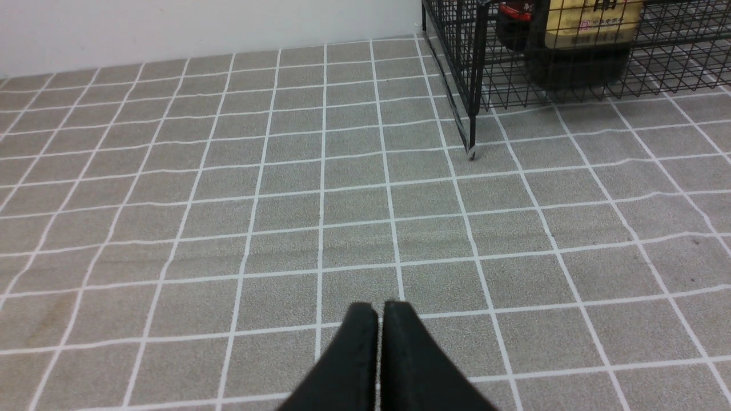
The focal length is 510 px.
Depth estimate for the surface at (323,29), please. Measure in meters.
0.553 m
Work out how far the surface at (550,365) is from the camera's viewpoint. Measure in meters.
0.255 m
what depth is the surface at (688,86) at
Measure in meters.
0.441 m
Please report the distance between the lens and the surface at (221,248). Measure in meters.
0.334 m
